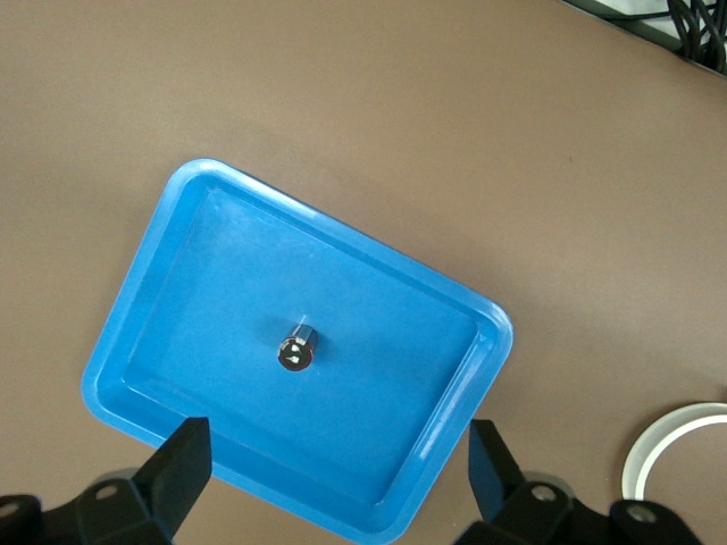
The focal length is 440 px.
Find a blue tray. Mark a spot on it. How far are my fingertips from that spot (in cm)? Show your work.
Where the fingertips would meet: at (339, 443), depth ≈ 16.4 cm
Blue tray: at (344, 442), depth ≈ 43.6 cm
Forward = object depth − fingertip depth = 43.6 − 16.4 = 27.2 cm
Right of the fingertips ≈ -1.2 cm
Down from the fingertips ≈ 10.1 cm
Straight-line distance = √(forward² + right² + down²) = √(27.2² + (-1.2)² + 10.1²) = 29.0 cm
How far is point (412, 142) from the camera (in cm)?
39.7
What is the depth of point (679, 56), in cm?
38.8
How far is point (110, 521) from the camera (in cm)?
9.3
